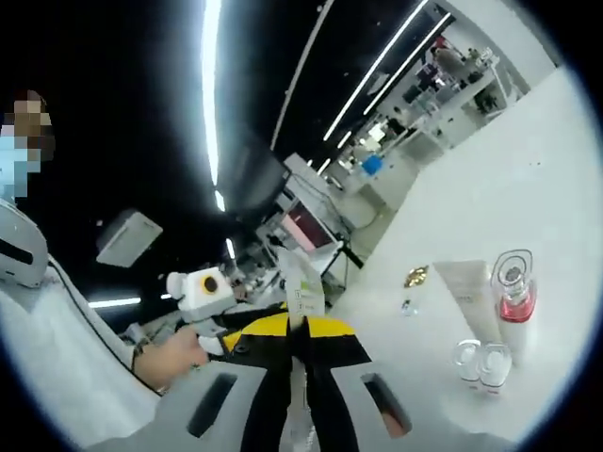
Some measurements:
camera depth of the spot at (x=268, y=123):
10 ft.
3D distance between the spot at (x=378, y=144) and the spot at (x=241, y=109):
12 ft.
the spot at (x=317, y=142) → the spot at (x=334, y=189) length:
5 ft.
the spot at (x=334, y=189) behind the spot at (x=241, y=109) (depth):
7 ft.
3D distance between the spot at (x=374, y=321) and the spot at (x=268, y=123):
12 ft.
